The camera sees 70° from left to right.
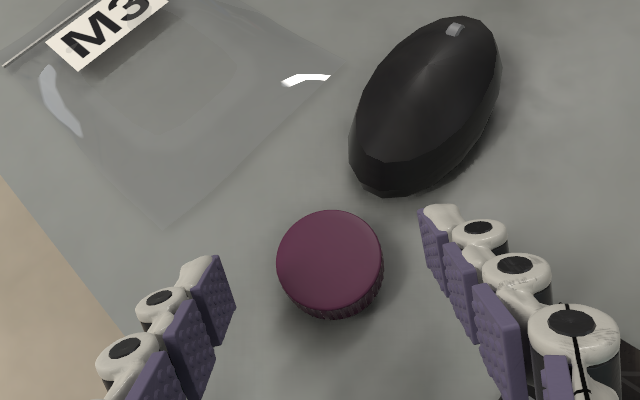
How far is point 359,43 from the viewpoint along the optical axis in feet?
0.855

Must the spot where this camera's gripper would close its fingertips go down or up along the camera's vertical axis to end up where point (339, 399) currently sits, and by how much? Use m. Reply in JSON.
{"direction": "down", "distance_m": 0.050}

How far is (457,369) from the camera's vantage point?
172mm

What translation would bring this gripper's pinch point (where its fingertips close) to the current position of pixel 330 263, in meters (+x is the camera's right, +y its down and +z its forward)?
(0.003, -0.001, 0.037)

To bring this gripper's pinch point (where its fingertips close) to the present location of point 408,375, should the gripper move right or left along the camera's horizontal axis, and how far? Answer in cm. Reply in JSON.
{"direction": "right", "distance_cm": 3.2}

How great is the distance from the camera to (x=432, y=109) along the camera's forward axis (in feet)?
0.630

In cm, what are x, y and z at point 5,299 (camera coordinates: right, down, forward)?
(-76.5, 24.2, 111.3)

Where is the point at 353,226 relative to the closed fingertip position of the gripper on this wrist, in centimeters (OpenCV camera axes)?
(1.3, -1.5, 4.2)

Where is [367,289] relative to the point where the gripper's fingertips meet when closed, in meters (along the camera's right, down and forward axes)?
(0.017, 0.008, 0.029)

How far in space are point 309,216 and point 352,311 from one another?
4.3 centimetres

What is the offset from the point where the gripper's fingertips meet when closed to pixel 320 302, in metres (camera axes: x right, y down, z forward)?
(-0.001, 0.014, 0.030)

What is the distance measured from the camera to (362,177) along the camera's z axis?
204mm

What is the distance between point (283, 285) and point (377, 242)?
0.136ft

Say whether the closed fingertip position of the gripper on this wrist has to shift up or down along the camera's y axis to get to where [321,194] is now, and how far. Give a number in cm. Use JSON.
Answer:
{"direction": "up", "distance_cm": 2.9}

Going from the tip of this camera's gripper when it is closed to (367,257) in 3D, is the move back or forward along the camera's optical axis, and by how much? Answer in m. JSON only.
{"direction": "forward", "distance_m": 0.035}

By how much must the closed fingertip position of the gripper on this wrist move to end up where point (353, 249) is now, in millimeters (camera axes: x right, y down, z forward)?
(12, -6, 38)

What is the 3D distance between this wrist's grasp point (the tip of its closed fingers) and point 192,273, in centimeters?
4.3

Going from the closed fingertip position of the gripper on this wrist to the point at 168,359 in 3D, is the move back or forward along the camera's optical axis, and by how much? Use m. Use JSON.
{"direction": "back", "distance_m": 0.037}

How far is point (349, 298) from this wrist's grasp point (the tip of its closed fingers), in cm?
3.2

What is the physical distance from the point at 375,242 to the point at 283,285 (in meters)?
0.041
